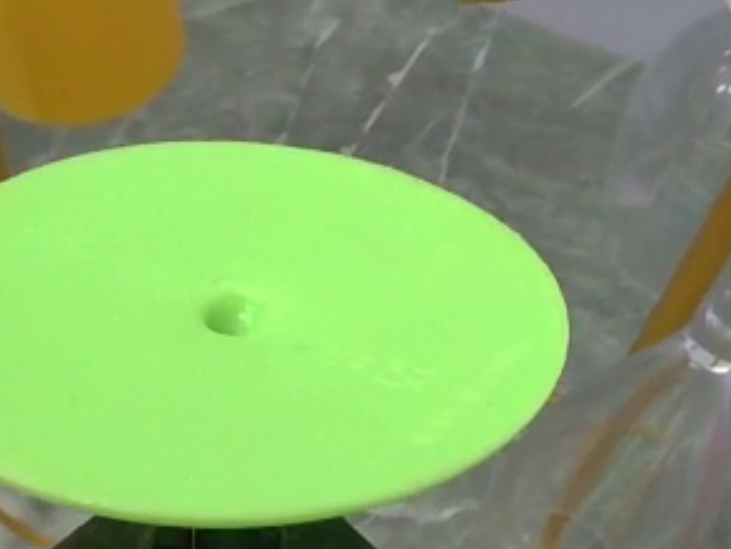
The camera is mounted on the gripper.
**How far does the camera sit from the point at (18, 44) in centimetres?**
Close to 33.1cm.

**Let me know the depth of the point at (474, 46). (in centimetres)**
The point at (474, 46) sits about 66.1cm away.

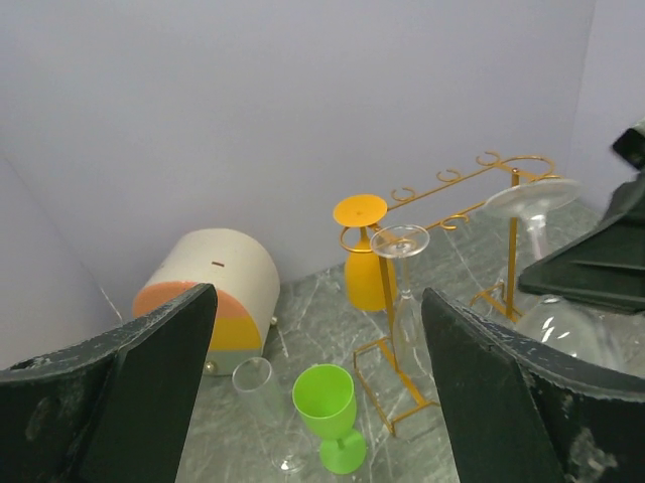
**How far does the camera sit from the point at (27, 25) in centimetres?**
Close to 58.3cm.

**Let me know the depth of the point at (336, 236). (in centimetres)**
The point at (336, 236) sits about 96.9cm away.

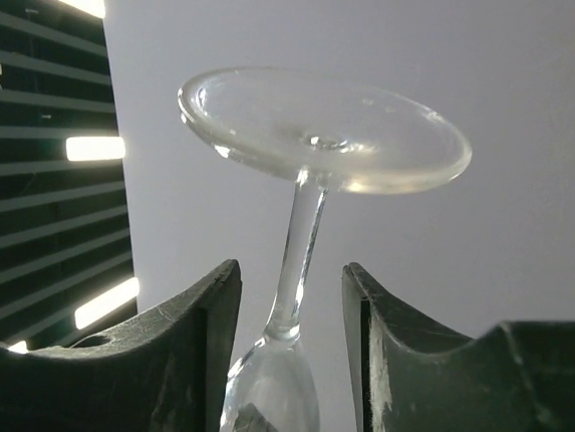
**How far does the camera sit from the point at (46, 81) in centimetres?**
Close to 193.2cm.

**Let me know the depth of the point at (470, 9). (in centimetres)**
The point at (470, 9) sits about 42.7cm away.

